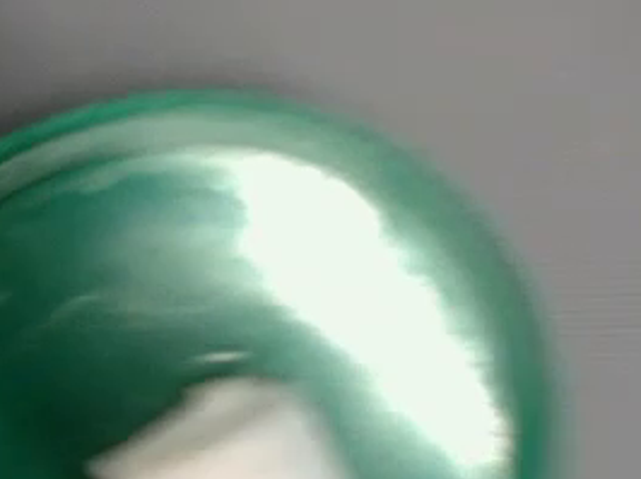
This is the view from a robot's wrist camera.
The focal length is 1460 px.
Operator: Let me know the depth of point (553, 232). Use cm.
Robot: It's 17.8 cm away.
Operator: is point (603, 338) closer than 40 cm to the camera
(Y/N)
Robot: Y
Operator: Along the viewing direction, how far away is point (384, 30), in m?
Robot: Point (384, 30) sits about 0.168 m away.
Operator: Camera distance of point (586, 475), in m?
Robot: I'd say 0.187 m.
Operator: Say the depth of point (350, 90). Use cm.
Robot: The camera is 16.9 cm from point (350, 90).
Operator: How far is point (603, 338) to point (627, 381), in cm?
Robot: approx 0.7 cm
